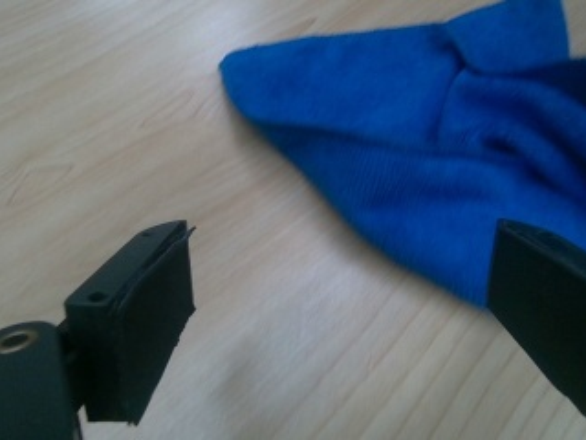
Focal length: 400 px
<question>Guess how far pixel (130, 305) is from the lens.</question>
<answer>6.9 cm</answer>
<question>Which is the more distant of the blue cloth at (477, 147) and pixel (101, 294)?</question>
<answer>the blue cloth at (477, 147)</answer>
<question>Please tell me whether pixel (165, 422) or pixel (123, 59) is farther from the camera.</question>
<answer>pixel (123, 59)</answer>
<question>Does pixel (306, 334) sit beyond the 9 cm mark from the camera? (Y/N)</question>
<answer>Y</answer>
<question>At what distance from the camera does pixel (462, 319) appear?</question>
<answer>15.7 cm</answer>
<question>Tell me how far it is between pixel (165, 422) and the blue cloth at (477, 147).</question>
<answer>18.0 cm</answer>
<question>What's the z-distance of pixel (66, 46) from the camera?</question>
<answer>23.8 cm</answer>
